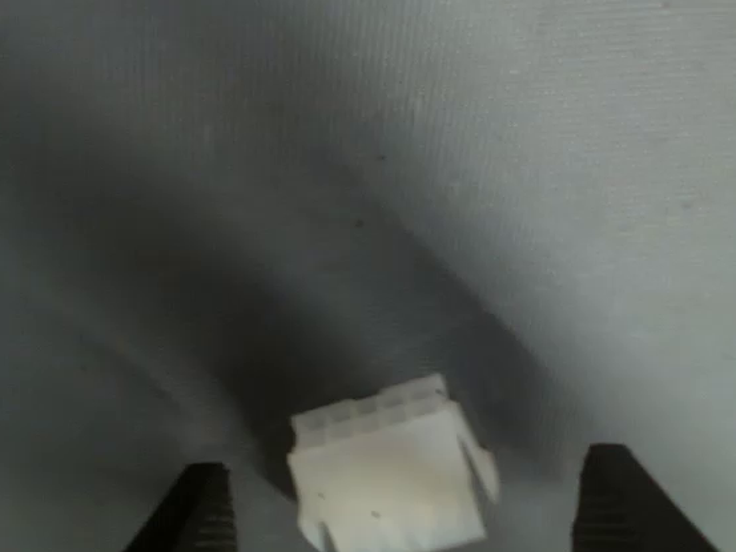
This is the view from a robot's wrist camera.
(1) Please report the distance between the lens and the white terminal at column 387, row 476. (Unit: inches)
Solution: Approximately 4.8in
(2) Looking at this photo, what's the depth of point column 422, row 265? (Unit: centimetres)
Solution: Approximately 11.8cm
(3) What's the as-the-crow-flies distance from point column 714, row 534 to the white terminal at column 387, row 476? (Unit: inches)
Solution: Approximately 2.5in
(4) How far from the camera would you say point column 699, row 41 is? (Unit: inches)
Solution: Approximately 4.2in
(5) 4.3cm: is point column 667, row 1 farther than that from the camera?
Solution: Yes
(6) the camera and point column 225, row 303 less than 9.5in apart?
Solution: Yes
